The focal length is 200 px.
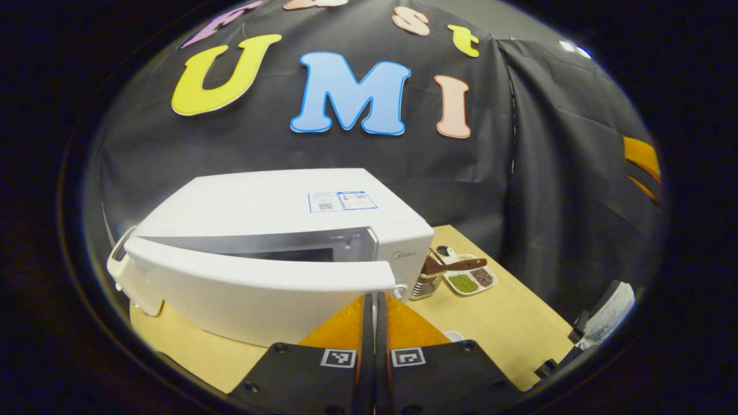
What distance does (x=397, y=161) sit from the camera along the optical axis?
65.2cm

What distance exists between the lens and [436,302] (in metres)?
0.419

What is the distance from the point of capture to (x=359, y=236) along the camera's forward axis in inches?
9.23

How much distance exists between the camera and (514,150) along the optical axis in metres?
0.723

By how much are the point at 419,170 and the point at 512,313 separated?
2.081 ft

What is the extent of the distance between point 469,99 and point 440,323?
92.9cm

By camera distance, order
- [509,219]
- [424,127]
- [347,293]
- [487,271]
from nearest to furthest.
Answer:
[347,293] < [487,271] < [424,127] < [509,219]

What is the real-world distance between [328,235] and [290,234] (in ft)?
0.149

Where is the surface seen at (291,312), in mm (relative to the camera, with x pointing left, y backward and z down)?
(67, -135, 102)

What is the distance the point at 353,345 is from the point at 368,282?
0.231 feet

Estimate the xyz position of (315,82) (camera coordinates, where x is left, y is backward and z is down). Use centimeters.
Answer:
(16.2, -44.2, -41.6)

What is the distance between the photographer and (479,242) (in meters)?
0.847

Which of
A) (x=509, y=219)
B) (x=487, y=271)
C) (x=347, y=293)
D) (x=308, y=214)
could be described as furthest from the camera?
(x=509, y=219)

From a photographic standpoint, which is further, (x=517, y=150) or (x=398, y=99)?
(x=517, y=150)

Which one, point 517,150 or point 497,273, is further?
point 517,150

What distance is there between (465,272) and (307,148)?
639 millimetres

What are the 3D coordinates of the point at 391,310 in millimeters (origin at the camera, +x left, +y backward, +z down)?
(-14, -109, 76)

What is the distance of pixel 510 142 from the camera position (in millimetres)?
723

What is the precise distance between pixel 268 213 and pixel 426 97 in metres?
0.676

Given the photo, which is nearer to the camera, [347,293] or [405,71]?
[347,293]

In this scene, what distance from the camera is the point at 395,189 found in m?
0.687

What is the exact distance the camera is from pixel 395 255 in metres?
0.229

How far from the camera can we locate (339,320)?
3.89 inches
